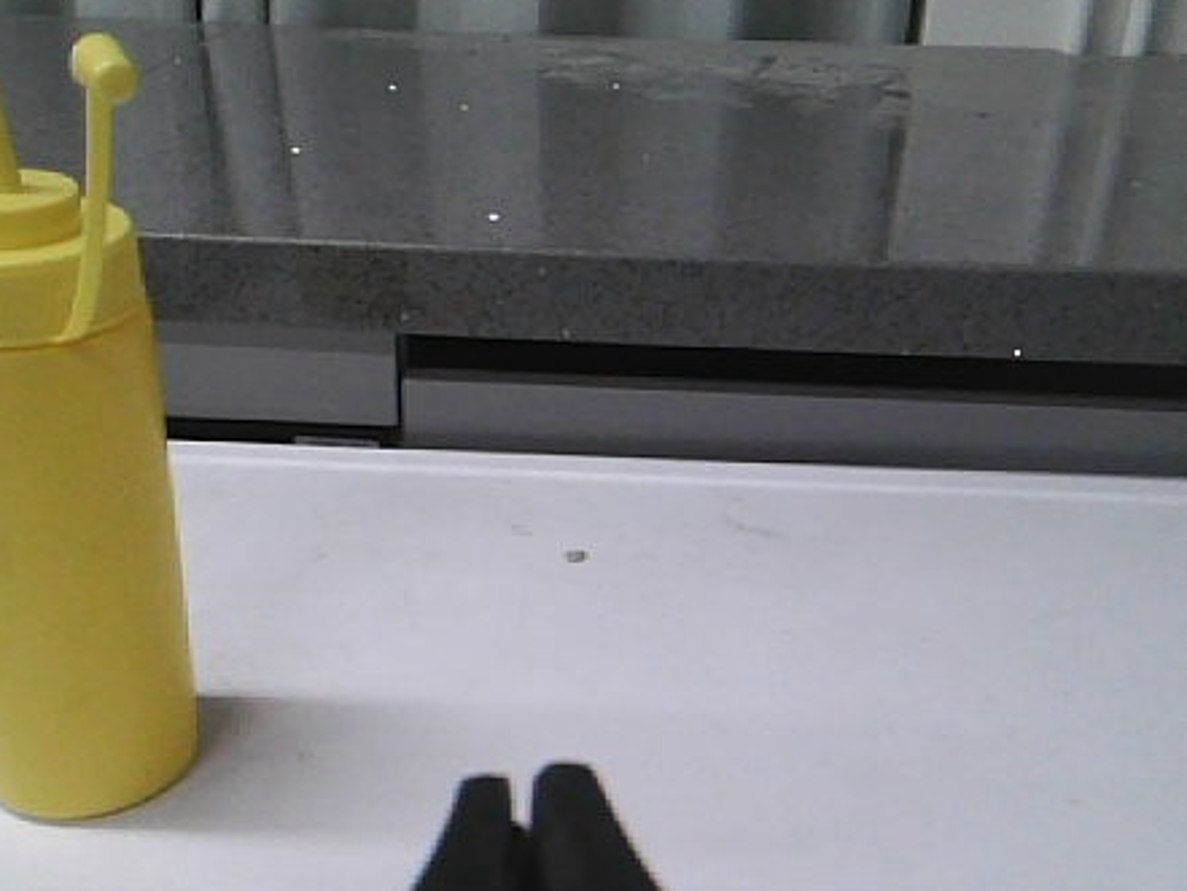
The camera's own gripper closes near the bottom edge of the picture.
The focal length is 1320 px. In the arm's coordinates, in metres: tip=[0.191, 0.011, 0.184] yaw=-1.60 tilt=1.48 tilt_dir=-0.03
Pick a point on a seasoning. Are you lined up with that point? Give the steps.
Seasoning: pixel (39, 472)
Going straight down, the gripper lands: below the image
Gap right in the image ≈ -0.123 m
Gap up in the image ≈ 0.202 m
Image right, in the arm's axes = (cos(yaw), sin(yaw)) = (cos(-1.60), sin(-1.60)) = (-0.029, -1.000)
Image up, in the arm's axes = (-sin(yaw), cos(yaw)) = (1.000, -0.029)
Move = gap right × image right + gap up × image up = -0.123 × (-0.029, -1.000) + 0.202 × (1.000, -0.029) = (0.206, 0.117) m
New position = tip + move = (0.191, 0.011) + (0.206, 0.117) = (0.397, 0.128) m
Distance to move = √(0.206² + 0.117²) = 0.237 m
Lined up (within 0.02 m)? 0.237 ≥ 0.02, so no
